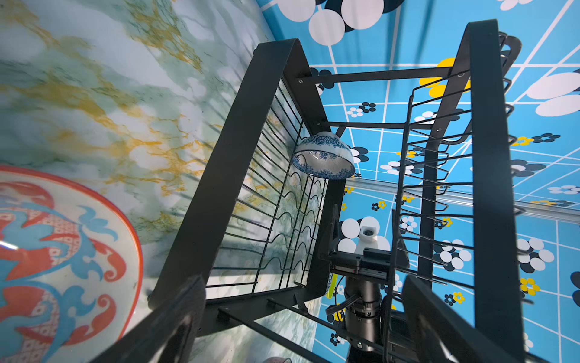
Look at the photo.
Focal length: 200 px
I wonder which is closer to the gripper fingertips, the blue-and-white bowl at pixel (317,164) or the coral-patterned bowl at pixel (71,259).
Answer: Closest is the coral-patterned bowl.
